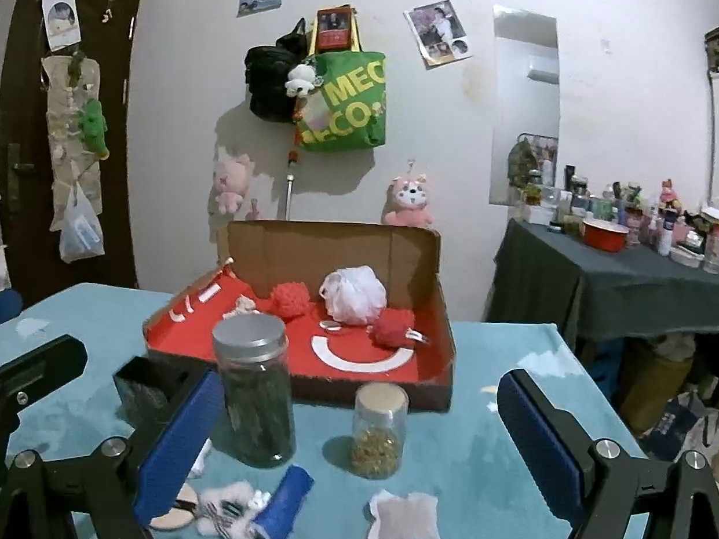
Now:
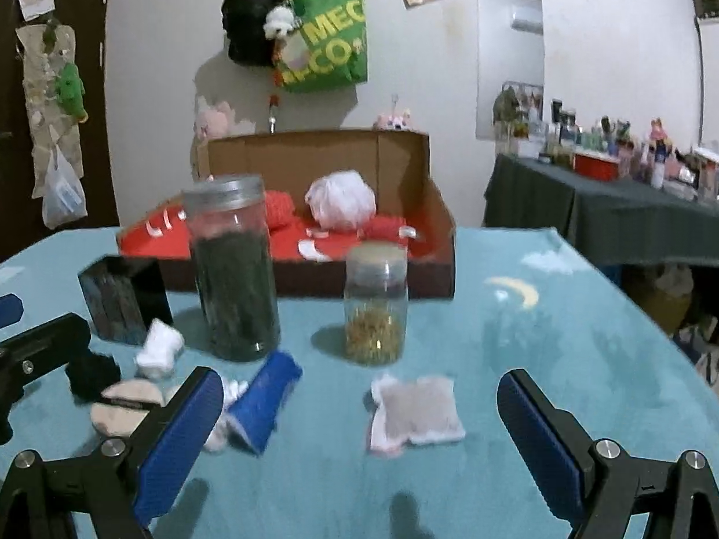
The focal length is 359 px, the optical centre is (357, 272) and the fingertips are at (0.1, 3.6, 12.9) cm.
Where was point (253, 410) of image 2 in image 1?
[275, 522]
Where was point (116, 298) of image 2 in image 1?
[151, 403]
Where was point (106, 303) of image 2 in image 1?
[140, 404]
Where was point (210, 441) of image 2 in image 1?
[238, 538]
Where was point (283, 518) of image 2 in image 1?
out of view
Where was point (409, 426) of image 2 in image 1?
[398, 536]
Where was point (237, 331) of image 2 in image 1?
[259, 442]
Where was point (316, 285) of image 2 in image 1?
[328, 394]
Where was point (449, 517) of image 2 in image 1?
out of view
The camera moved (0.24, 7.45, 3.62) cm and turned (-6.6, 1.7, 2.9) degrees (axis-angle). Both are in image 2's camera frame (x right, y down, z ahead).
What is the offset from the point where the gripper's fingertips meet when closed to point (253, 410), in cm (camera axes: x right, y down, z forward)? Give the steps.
In image 1: (275, 522)
Lens distortion: too large to triangulate
Depth ~ 17.8 cm
Right of the camera ~ -5.7 cm
Down from the camera ~ 7.5 cm
Offset = (right, down, depth) - fingertips = (-5.7, 7.5, 17.8) - (0.1, 3.6, 12.9) = (-5.8, 3.9, 4.9) cm
Between the fingers? no
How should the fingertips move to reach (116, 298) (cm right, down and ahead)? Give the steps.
In image 1: (151, 403)
Lens distortion: too large to triangulate
Depth ~ 23.6 cm
Right of the camera ~ -19.0 cm
Down from the camera ~ 2.0 cm
Offset = (right, down, depth) - fingertips = (-19.0, 2.0, 23.6) - (0.1, 3.6, 12.9) = (-19.1, -1.6, 10.7) cm
Between the fingers? no
